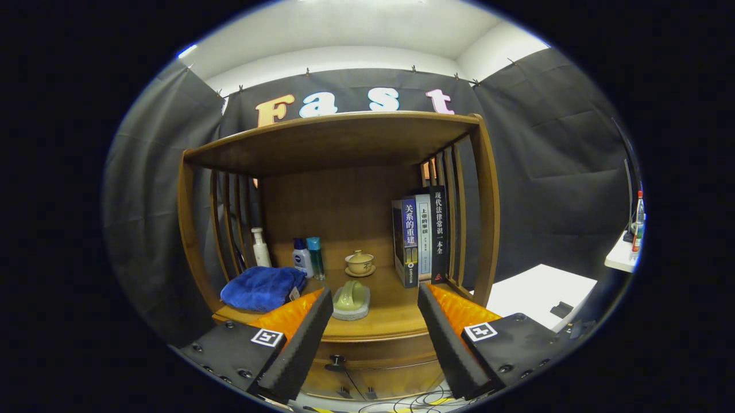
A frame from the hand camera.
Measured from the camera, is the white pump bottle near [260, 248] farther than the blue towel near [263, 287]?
Yes.
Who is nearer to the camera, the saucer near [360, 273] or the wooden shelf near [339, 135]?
The wooden shelf is closer to the camera.
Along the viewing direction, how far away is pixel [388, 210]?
Approximately 0.614 m.
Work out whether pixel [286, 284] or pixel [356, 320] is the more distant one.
Pixel [286, 284] is the more distant one.
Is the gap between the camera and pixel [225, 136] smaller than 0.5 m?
No.
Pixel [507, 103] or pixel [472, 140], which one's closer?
Pixel [472, 140] is closest.
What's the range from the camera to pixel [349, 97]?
Looks like 0.974 m.
